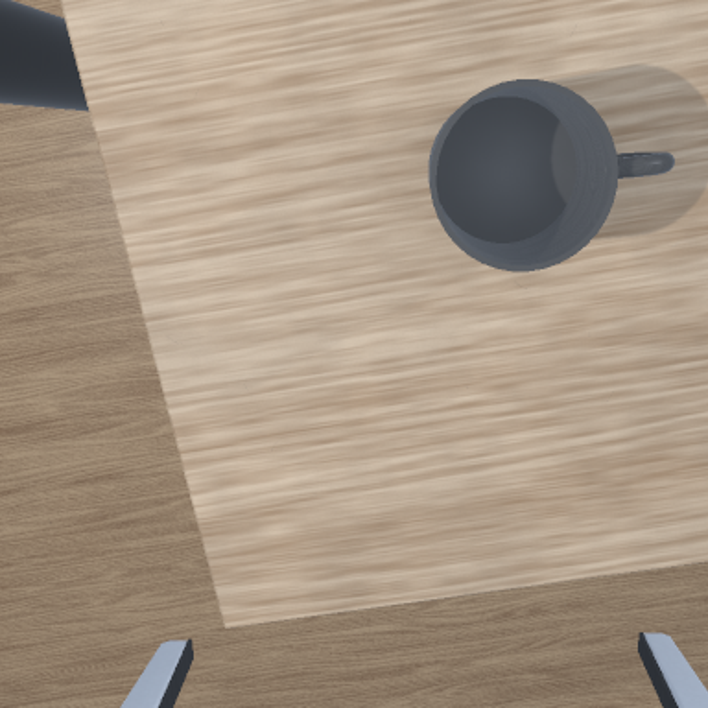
Q1. Estimate how far the mug at pixel [528, 174] sits to the left or right of the gripper tips. [centimeters]
A1. Right by 6.7cm.

Q2. Give the straight-line distance between the point at [581, 253] and the tool tip. [centimeters]
A2. 33.9cm.

Q3. Before approaching the point at [430, 56], how far must I move horizontally and vertically to be lined up, in centimeters?
A3. Right by 1.1cm; up by 14.1cm.

